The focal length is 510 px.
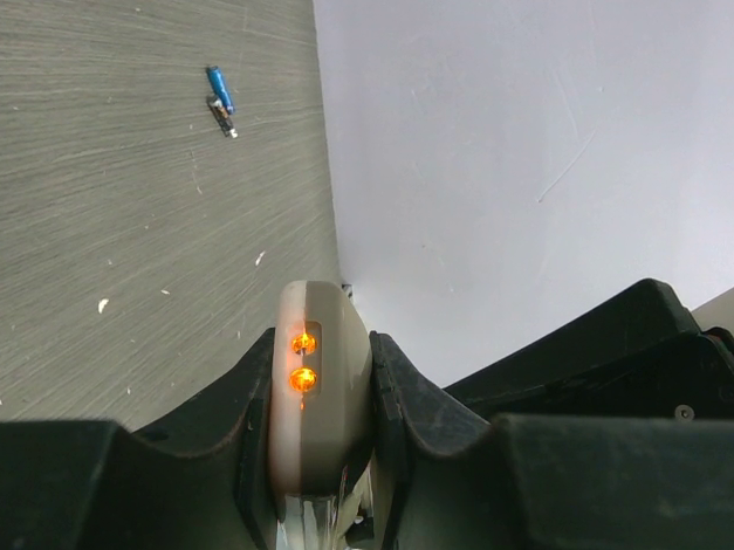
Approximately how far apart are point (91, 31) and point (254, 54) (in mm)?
242

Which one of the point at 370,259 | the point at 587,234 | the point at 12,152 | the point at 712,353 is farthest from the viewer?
the point at 370,259

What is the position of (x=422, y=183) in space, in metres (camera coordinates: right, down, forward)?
(0.083, -0.141, 0.783)

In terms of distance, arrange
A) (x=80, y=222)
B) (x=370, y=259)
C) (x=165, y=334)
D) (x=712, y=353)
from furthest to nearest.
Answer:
(x=370, y=259), (x=165, y=334), (x=80, y=222), (x=712, y=353)

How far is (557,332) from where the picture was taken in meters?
0.183

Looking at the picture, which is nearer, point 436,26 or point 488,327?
point 436,26

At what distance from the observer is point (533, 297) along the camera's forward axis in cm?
81.6

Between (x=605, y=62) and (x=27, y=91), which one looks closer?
(x=27, y=91)

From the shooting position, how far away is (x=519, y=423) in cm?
3.7

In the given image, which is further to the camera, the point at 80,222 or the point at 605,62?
the point at 605,62

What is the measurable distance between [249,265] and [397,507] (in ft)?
1.476

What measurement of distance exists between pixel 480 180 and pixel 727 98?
321 mm

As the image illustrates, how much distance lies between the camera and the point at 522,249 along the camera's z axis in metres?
0.793

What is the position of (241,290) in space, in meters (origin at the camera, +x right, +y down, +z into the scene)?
(-0.122, 0.015, 0.485)

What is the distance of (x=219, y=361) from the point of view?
443 mm

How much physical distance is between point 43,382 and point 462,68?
25.74 inches

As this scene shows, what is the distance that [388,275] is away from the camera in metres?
0.846

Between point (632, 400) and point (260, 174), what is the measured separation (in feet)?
1.434

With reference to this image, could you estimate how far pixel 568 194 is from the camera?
2.475 ft

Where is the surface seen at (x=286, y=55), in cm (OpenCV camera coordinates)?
(-9.8, -26.5, 60.4)

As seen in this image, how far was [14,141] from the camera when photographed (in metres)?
0.244

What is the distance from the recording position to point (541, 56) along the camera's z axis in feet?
2.299

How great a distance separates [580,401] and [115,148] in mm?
301
